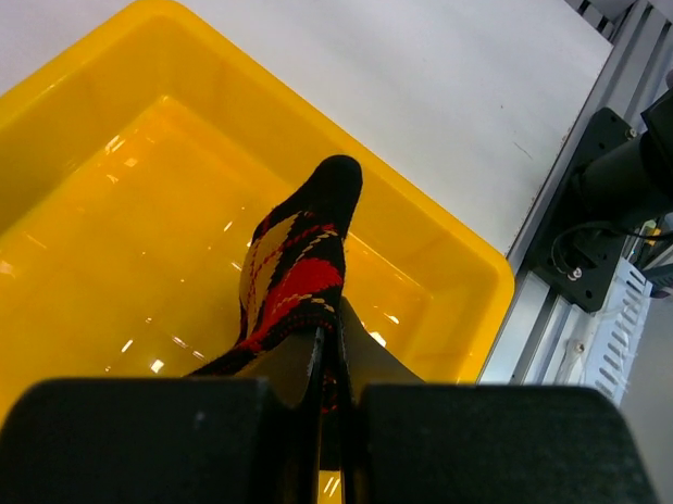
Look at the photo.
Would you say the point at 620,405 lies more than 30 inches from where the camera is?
Nope
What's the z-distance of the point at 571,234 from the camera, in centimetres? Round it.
Depth: 32 centimetres.
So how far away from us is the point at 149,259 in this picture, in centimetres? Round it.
It's about 23 centimetres away.
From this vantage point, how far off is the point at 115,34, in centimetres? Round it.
It's 20 centimetres away.
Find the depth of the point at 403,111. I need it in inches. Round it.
It's roughly 13 inches from the lens.
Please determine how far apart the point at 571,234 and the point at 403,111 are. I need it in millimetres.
Roughly 159 millimetres.
